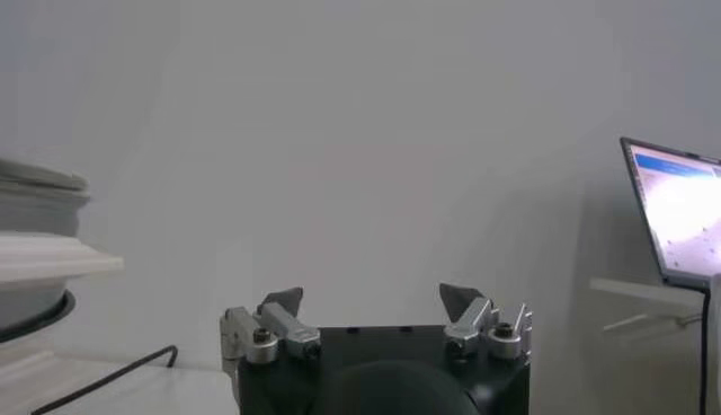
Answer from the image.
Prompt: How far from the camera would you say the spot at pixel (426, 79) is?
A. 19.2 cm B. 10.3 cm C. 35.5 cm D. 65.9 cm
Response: D.

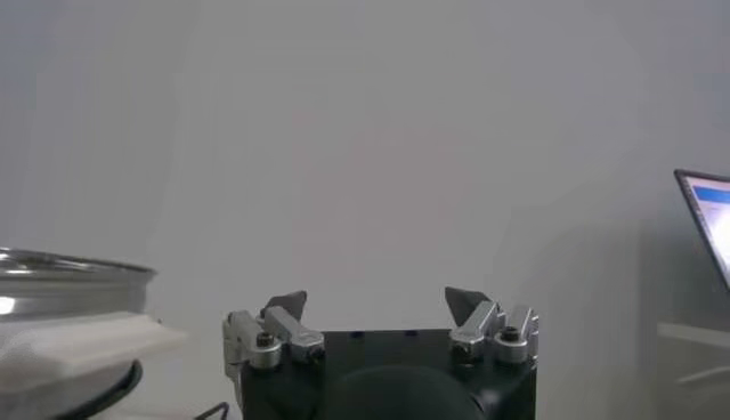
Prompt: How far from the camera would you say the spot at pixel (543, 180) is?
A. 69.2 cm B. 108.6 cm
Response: A.

